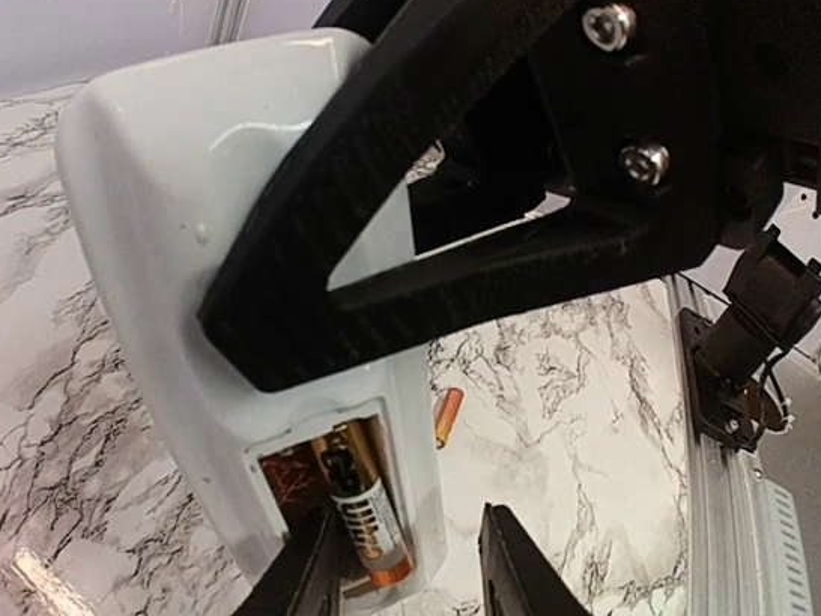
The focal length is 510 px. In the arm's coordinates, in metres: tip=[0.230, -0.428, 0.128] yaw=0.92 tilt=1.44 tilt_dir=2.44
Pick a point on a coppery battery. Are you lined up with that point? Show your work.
Coppery battery: at (343, 454)
Going straight down, the gripper lands at: (408, 532)
Error right in the picture ~ -0.018 m
Error up in the picture ~ 0.002 m
Picture right, in the arm's axes = (cos(yaw), sin(yaw)) = (cos(0.92), sin(0.92)) = (0.606, 0.796)
Picture up, in the arm's axes = (-sin(yaw), cos(yaw)) = (-0.796, 0.606)
Move = error right * picture right + error up * picture up = -0.018 * (0.606, 0.796) + 0.002 * (-0.796, 0.606) = (-0.012, -0.013) m
Goal = tip + move = (0.230, -0.428) + (-0.012, -0.013) = (0.218, -0.441) m
Distance to move = sqrt((-0.012)**2 + (-0.013)**2) = 0.018 m
Lined up (within 0.02 m)? 0.018 < 0.02, so yes
